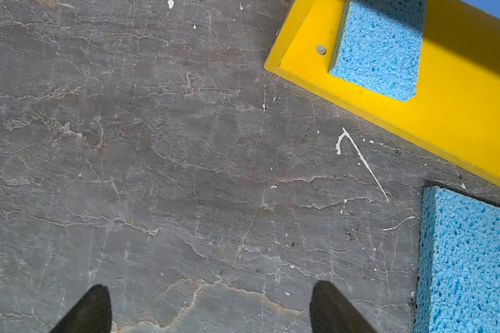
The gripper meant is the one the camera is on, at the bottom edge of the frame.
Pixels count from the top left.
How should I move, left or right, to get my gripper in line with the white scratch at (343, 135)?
right
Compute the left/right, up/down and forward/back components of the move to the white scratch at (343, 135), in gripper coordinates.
4.8 inches to the right, 1.5 inches down, 7.3 inches forward
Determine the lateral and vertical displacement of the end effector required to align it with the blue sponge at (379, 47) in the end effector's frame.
6.2 inches to the right, 1.2 inches up
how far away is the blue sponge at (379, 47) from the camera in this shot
roughly 11.0 inches
